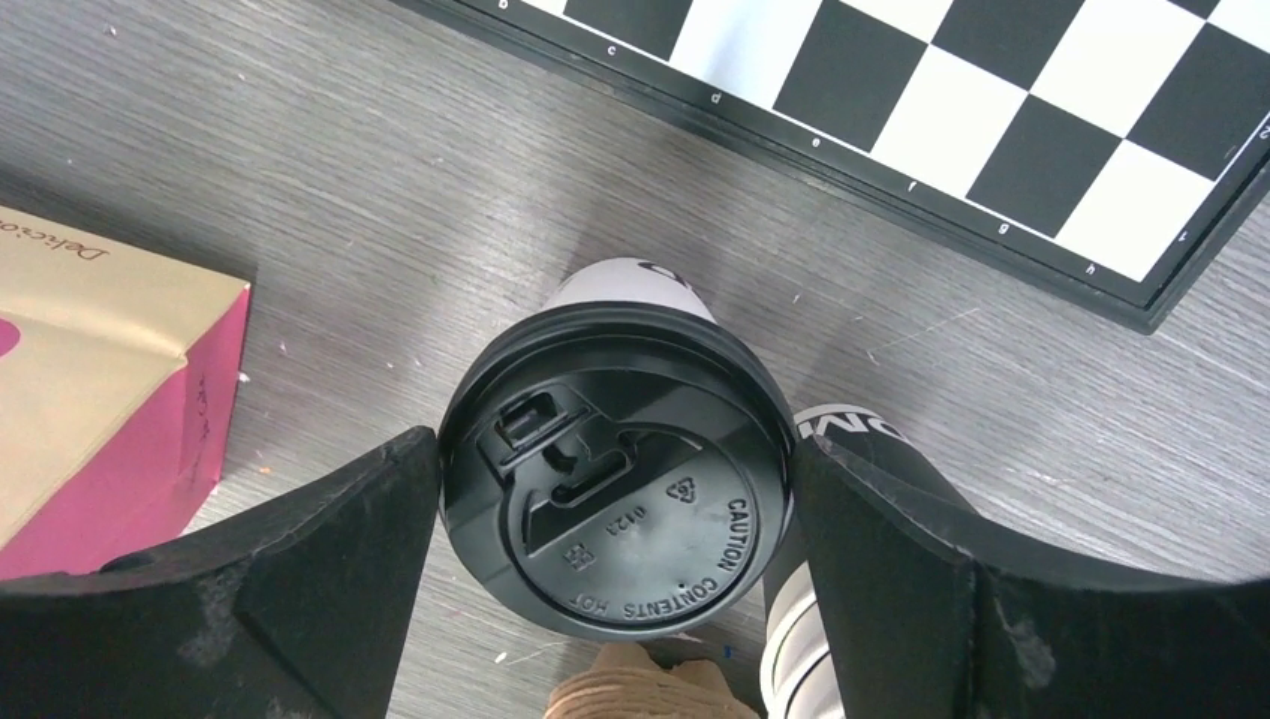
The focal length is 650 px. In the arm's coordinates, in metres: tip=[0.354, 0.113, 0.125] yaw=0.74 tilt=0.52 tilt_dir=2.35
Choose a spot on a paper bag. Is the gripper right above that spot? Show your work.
Paper bag: at (120, 321)
Going straight down, the gripper lands at: (613, 446)
Offset right in the picture ~ -0.162 m
Offset up in the picture ~ 0.012 m
Picture right, in the arm's axes = (cos(yaw), sin(yaw)) = (cos(0.74), sin(0.74)) = (0.738, 0.674)
Picture up, in the arm's axes = (-sin(yaw), cos(yaw)) = (-0.674, 0.738)
Move = offset right * picture right + offset up * picture up = -0.162 * (0.738, 0.674) + 0.012 * (-0.674, 0.738) = (-0.128, -0.100) m
Target = tip + move = (0.354, 0.113) + (-0.128, -0.100) = (0.226, 0.013) m
Length of the move = sqrt((-0.128)**2 + (-0.100)**2) = 0.162 m
Lined up (within 0.02 m)? 0.162 >= 0.02, so no
